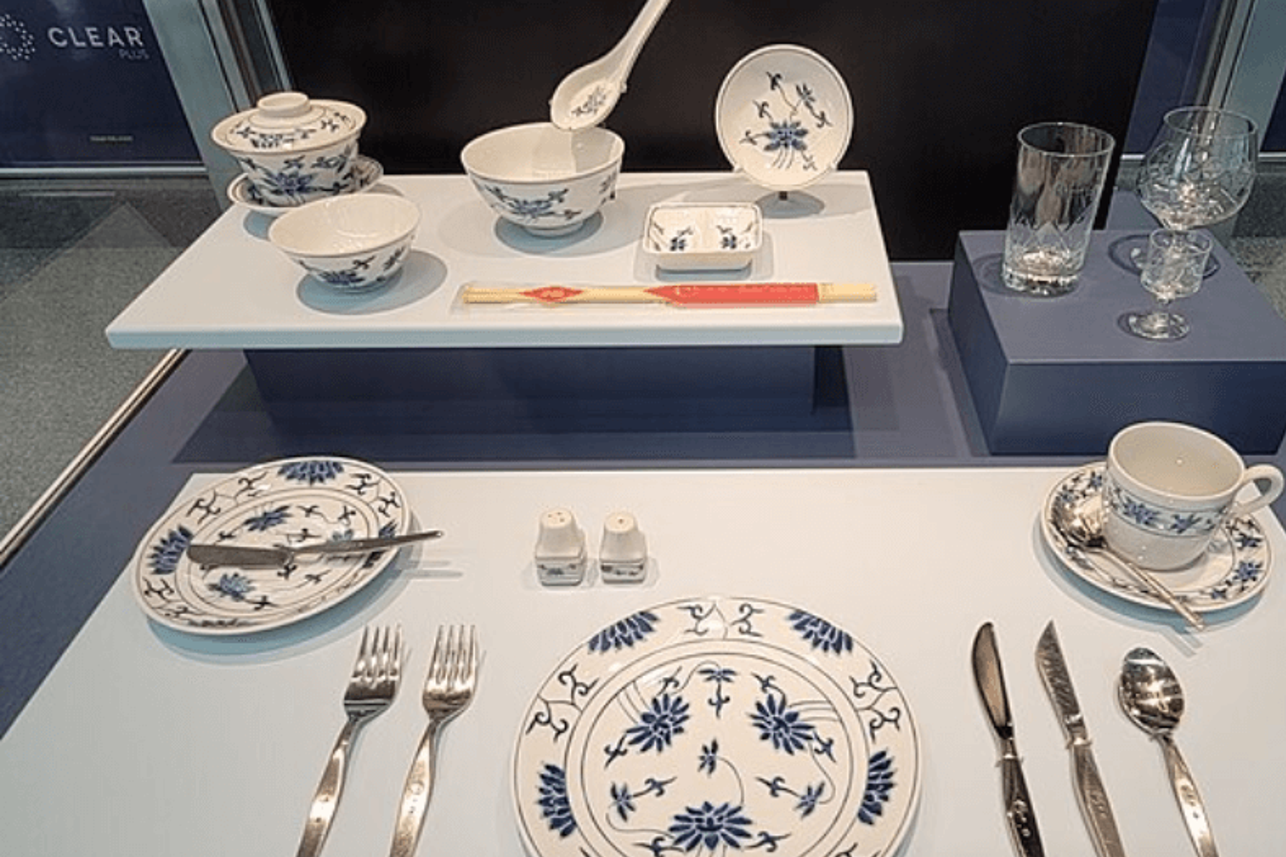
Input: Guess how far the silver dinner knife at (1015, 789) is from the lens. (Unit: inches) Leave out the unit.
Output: 26.3
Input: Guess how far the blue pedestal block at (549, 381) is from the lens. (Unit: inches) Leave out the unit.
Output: 37.9
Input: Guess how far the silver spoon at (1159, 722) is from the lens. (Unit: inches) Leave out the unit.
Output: 27.6
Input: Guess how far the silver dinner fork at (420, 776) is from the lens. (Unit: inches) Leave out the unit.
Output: 26.6
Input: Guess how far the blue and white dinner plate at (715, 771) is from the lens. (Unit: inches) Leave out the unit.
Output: 26.5
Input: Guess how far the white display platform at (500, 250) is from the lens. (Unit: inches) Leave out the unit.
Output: 36.1
